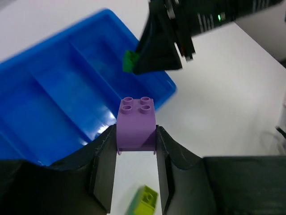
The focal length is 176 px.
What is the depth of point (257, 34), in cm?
58.9
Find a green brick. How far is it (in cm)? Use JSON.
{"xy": [129, 61], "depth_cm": 27.7}
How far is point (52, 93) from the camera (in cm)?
32.2
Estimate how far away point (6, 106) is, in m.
0.294
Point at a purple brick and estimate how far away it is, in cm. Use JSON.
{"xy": [137, 123], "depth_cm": 13.9}
